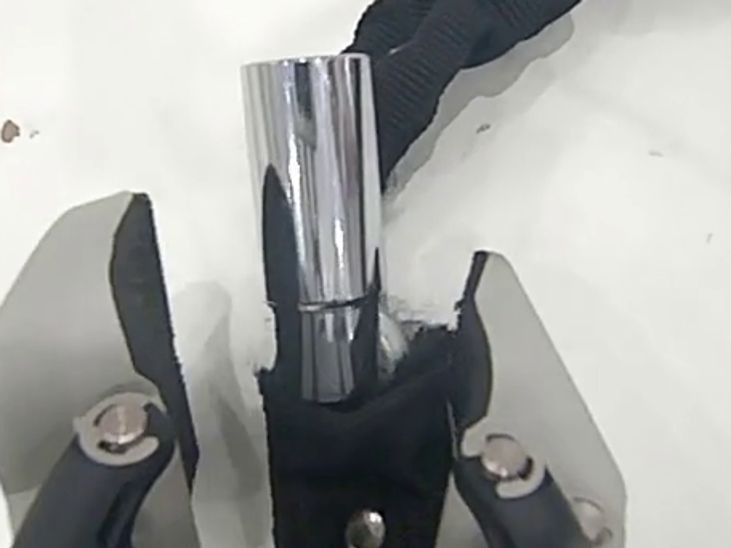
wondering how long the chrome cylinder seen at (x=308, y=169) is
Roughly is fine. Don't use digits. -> five centimetres
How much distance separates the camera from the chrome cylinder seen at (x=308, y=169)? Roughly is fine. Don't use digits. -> eleven centimetres
